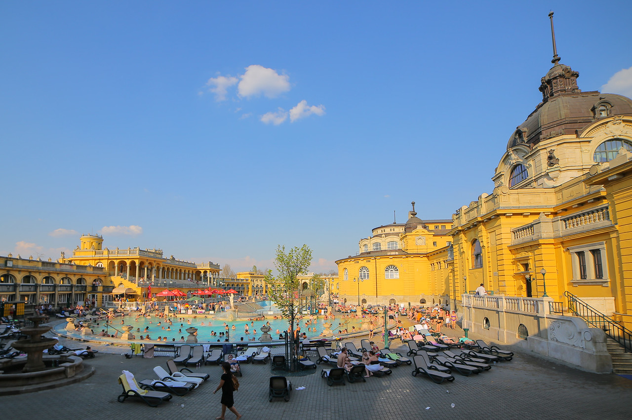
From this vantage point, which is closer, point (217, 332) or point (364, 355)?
point (364, 355)

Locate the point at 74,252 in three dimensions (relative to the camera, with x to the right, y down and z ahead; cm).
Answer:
(-4200, 739, 6372)

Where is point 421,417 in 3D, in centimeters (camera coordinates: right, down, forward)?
(282, 555, 980)

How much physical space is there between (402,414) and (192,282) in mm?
76234

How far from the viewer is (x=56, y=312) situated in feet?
130

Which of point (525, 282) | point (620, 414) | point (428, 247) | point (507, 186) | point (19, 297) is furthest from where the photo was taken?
point (428, 247)

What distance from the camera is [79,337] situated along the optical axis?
77.9 ft

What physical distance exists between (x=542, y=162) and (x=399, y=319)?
1902cm

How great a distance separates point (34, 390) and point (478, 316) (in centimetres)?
2294

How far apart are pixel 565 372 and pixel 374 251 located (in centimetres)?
4265

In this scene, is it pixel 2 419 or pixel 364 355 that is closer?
pixel 2 419

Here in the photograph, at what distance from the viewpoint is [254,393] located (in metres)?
12.1

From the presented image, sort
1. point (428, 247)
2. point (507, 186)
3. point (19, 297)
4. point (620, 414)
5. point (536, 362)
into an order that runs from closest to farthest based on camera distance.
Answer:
1. point (620, 414)
2. point (536, 362)
3. point (507, 186)
4. point (19, 297)
5. point (428, 247)

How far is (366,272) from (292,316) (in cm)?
3795

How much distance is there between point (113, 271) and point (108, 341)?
4828 cm

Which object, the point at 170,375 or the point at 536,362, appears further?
the point at 536,362

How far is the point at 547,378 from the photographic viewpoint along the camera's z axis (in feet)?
42.9

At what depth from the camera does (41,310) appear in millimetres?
36000

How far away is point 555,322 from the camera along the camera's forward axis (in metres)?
15.8

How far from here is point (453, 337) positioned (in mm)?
23016

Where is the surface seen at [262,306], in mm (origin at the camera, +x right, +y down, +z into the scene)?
(-8916, 16025, 60906)

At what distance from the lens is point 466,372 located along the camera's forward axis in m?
14.0

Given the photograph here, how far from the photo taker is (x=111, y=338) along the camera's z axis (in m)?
23.1
